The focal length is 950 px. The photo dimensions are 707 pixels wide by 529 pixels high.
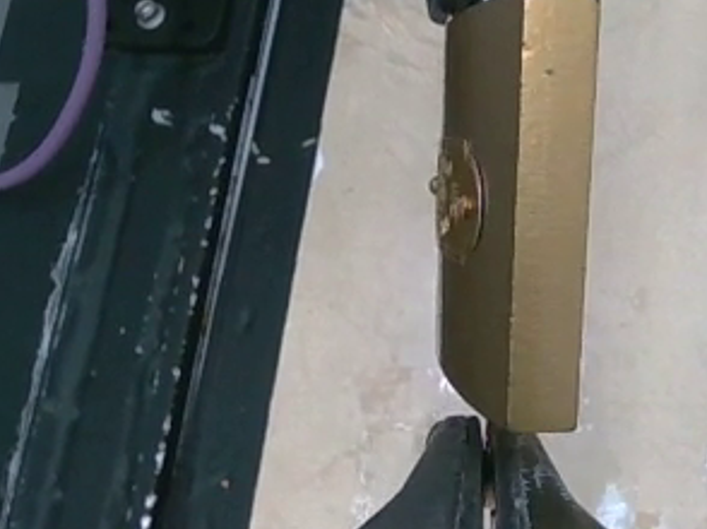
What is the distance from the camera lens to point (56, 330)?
1.393ft

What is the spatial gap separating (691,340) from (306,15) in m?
0.232

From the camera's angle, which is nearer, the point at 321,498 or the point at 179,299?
the point at 321,498

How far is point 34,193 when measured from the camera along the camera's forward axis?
451mm

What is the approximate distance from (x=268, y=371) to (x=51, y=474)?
9.8cm

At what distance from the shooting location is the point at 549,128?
0.102 metres

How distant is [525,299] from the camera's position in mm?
104

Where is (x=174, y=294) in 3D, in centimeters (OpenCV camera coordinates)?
(-7.4, 1.3, 41.6)

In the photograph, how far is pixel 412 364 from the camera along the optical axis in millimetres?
374

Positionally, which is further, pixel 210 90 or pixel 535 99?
pixel 210 90

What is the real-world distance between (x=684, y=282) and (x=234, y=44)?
23.2 cm

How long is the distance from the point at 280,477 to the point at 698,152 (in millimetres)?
210

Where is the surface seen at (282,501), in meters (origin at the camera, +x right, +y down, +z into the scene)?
(-0.027, 0.093, 0.372)

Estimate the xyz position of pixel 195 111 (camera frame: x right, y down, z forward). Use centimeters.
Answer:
(-6.9, -6.8, 44.5)

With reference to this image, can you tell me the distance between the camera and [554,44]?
0.101m

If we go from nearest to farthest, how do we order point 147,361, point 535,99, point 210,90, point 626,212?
point 535,99, point 626,212, point 147,361, point 210,90

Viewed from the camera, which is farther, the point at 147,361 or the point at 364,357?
the point at 147,361

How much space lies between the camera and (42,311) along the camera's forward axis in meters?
0.428

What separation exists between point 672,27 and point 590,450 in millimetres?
182

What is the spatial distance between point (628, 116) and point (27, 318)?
269 mm

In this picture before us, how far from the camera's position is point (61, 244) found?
438 millimetres

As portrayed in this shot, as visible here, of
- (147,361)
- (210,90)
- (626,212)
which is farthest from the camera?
(210,90)

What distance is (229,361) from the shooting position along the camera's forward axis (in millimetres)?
402
